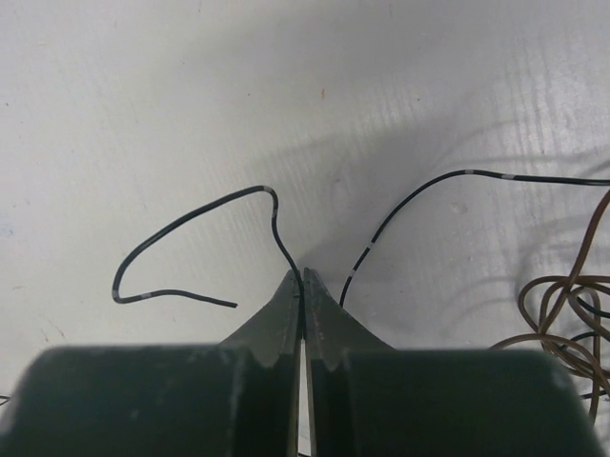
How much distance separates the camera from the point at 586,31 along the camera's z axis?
0.328 feet

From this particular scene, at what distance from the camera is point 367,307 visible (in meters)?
0.15

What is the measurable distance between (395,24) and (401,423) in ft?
0.39

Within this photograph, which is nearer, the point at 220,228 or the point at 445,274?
the point at 445,274

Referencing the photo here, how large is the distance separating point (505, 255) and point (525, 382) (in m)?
0.10

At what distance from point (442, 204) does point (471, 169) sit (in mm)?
14

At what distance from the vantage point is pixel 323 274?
150mm

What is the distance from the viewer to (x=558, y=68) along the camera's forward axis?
0.343 ft

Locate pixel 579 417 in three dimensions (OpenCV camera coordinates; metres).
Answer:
(0.022, 0.015, 0.030)

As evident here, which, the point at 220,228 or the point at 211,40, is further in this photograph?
the point at 220,228

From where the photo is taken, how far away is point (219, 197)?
156 millimetres

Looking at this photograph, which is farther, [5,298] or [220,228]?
[5,298]

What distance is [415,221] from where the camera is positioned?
0.13m

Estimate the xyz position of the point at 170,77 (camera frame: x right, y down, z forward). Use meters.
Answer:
(-0.054, -0.062, 0.148)

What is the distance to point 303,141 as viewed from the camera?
136 mm

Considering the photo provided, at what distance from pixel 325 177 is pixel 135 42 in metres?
0.10

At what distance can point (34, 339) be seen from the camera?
9.25 inches
